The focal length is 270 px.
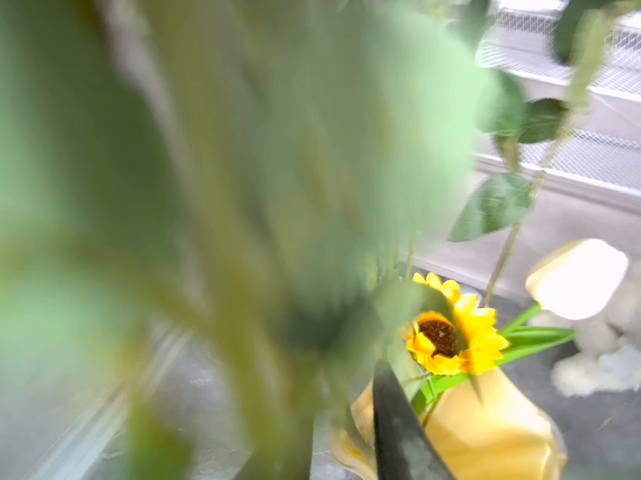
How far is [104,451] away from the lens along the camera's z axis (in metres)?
0.355

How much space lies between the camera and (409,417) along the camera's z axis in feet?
0.225

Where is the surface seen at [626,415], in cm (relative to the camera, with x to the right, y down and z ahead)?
(45.3, 24.4, 36.7)

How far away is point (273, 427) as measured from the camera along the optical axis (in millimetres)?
96

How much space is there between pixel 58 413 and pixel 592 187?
77.5 centimetres

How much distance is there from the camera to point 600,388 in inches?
14.56

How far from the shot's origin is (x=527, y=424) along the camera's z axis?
176 millimetres

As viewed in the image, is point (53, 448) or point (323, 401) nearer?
point (323, 401)

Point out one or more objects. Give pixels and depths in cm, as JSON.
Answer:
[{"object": "yellow vase", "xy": [496, 428], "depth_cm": 19.0}]

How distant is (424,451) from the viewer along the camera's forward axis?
2.33 inches

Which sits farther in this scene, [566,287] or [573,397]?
[573,397]

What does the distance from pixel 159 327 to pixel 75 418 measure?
456 millimetres

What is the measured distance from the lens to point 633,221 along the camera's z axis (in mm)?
356

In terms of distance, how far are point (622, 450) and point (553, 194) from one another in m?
0.342

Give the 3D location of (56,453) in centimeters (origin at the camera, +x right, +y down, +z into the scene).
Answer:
(-33.9, 25.8, 39.1)

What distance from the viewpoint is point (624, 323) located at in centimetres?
30.6

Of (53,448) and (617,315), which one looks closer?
(617,315)

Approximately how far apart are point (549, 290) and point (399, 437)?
0.123 m
